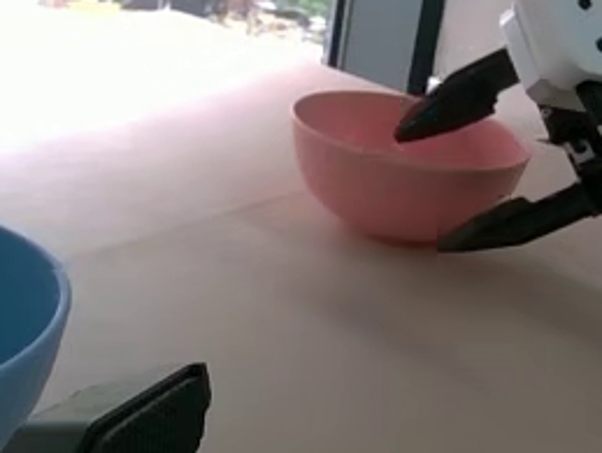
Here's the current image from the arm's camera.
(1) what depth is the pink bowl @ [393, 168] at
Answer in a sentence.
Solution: Its depth is about 0.455 m.
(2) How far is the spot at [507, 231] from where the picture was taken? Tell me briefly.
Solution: Somewhere near 0.413 m.
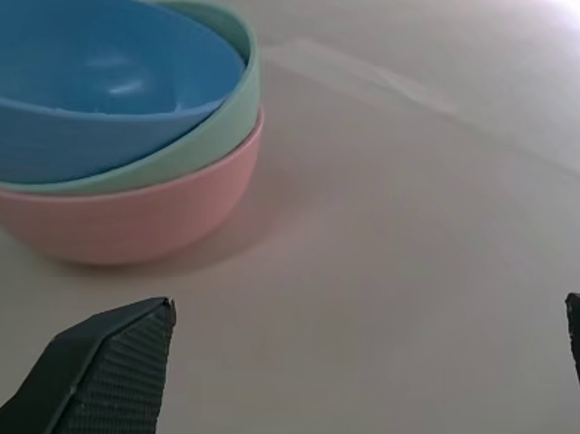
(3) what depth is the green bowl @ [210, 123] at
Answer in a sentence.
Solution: Its depth is about 0.216 m.
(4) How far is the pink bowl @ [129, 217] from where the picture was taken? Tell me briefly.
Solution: Somewhere near 0.220 m.
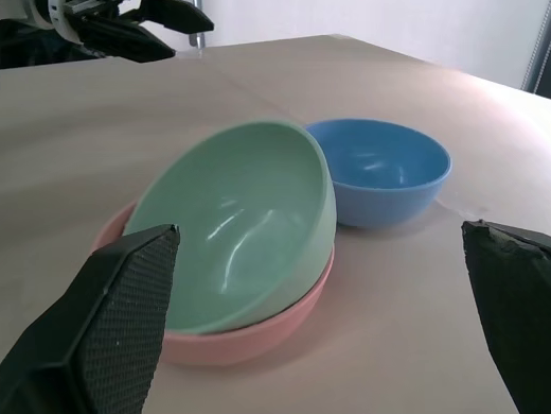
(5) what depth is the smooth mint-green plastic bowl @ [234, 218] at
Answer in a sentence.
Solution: Its depth is about 0.285 m.
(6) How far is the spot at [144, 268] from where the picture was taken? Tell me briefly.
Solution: Somewhere near 0.081 m.
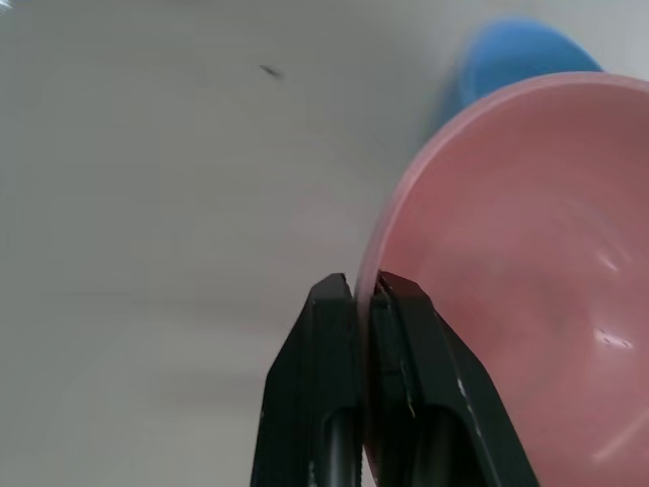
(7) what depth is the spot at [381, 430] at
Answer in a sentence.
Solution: Its depth is about 0.064 m.
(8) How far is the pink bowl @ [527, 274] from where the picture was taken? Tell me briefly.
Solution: Somewhere near 0.125 m.
